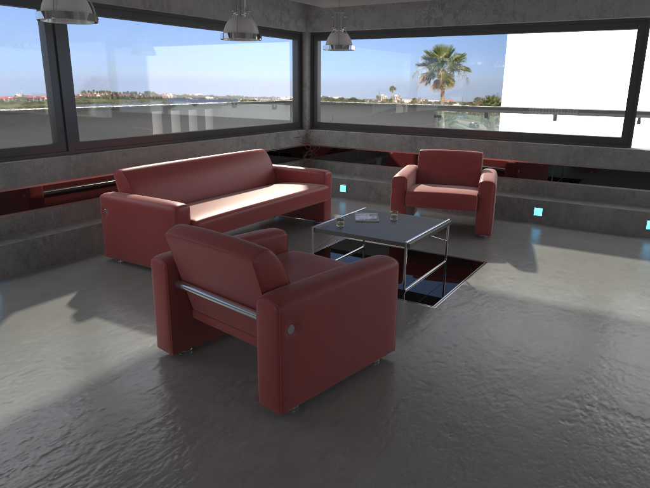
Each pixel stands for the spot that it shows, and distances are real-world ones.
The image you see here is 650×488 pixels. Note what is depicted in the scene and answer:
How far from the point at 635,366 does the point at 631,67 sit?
184 inches

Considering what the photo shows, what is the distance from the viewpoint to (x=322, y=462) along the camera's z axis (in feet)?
8.58

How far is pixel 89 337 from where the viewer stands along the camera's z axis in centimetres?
387

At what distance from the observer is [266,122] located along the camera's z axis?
8.52m

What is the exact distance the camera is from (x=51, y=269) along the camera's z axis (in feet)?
17.3

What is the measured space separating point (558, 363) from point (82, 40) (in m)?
5.35

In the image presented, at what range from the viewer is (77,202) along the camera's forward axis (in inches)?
230

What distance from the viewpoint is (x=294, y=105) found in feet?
29.8

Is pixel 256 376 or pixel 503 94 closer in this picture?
pixel 256 376

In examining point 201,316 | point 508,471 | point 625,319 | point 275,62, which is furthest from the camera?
point 275,62

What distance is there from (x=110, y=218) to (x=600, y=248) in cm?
509

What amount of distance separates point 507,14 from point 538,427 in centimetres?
591

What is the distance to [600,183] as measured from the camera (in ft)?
23.2

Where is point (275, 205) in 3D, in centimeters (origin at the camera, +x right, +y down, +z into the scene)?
(-52, -40, 593)

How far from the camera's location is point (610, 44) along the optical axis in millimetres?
6825

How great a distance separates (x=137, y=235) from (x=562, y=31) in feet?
18.5

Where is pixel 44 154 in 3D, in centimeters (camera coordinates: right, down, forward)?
(-276, -88, 553)

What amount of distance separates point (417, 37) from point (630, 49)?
108 inches

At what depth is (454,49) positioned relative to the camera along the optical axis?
782 cm

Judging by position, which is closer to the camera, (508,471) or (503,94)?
(508,471)

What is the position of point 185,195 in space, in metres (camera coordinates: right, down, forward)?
(-1.46, -0.51, 5.91)

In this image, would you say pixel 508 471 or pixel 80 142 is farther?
pixel 80 142

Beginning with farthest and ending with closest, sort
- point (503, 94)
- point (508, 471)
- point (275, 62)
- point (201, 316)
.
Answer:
point (275, 62)
point (503, 94)
point (201, 316)
point (508, 471)
